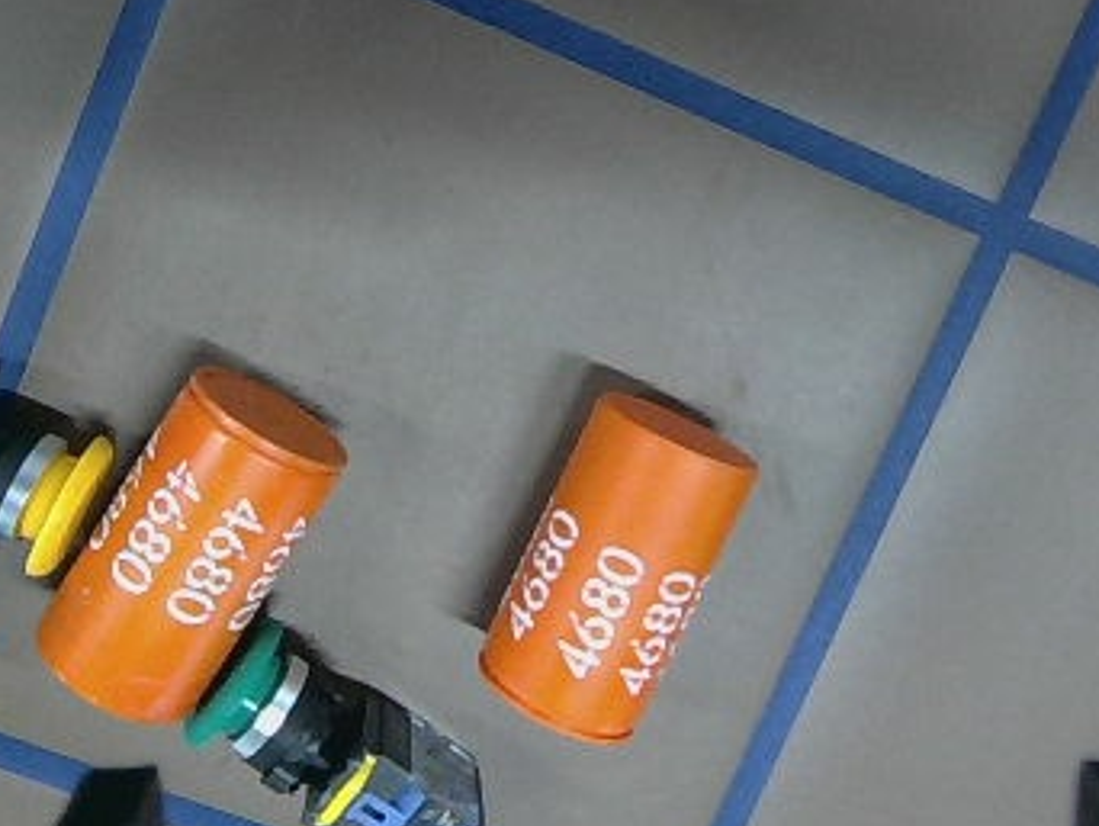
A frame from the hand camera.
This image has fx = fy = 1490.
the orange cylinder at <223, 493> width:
0.044 meters
